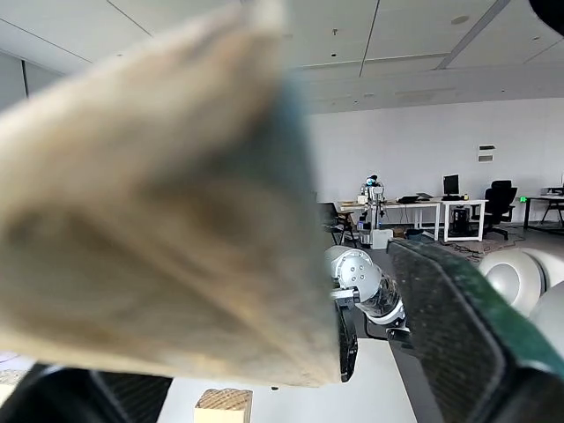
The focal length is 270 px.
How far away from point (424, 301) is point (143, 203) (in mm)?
71

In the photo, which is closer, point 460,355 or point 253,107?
point 253,107

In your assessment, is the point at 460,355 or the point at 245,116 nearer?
the point at 245,116

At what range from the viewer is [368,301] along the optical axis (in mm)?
356

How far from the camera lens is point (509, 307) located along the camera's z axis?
56 mm

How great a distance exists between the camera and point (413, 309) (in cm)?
7.8

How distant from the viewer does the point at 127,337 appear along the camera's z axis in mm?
52

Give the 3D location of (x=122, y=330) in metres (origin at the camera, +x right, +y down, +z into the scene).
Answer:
(-0.032, 0.019, 0.050)

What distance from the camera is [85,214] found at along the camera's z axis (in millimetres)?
39

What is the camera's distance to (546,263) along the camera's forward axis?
0.853ft

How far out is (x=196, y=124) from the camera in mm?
36

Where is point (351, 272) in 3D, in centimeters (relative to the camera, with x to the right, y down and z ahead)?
(7.8, 5.6, 33.9)

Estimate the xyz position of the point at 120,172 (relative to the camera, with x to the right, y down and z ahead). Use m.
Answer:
(-0.024, -0.008, 0.038)

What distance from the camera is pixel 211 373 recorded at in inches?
2.75

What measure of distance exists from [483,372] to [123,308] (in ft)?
0.224

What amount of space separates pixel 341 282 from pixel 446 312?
27.9 cm

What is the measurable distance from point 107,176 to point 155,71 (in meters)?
0.019

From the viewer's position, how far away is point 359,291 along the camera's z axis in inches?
13.40
